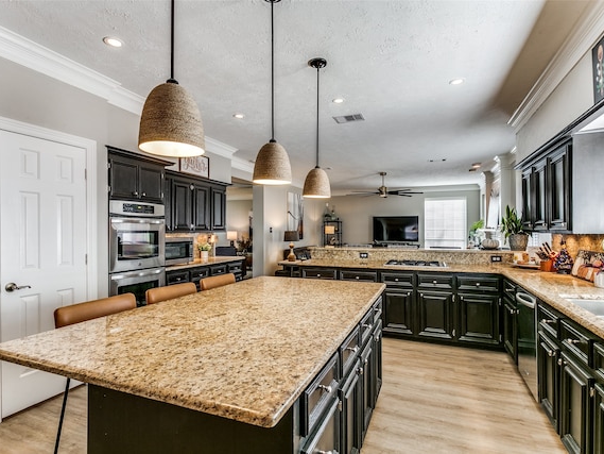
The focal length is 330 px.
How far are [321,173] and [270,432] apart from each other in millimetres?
2079

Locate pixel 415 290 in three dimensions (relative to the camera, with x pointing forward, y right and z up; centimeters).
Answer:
(407, 139, -78)

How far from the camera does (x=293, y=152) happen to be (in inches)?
231

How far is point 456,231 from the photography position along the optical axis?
10.7m

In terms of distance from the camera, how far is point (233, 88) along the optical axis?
10.6ft

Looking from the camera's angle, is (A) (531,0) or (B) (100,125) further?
(B) (100,125)

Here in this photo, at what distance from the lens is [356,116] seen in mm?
4009

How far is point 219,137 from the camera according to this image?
16.2 feet

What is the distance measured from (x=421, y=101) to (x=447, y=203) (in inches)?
317

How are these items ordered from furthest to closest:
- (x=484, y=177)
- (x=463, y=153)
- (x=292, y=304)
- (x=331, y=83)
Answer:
(x=484, y=177)
(x=463, y=153)
(x=331, y=83)
(x=292, y=304)

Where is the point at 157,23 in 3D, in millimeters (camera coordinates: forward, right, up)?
(2211, -969, 1360)

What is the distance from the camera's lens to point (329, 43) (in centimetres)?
244

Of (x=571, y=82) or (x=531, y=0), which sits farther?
(x=571, y=82)

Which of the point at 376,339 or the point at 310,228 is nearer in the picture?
the point at 376,339

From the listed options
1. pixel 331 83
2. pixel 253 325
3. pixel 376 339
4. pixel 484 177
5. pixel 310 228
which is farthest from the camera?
pixel 310 228

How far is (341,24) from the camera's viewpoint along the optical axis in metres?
2.22

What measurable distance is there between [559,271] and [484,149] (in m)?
3.02

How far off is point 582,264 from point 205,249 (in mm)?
4444

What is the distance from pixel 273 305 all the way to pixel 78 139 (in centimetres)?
239

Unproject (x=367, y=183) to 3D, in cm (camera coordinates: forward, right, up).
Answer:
(976, 194, 128)

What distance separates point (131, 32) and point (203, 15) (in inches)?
23.3

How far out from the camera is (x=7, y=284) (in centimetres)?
241

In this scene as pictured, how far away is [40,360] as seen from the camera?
1.13 meters
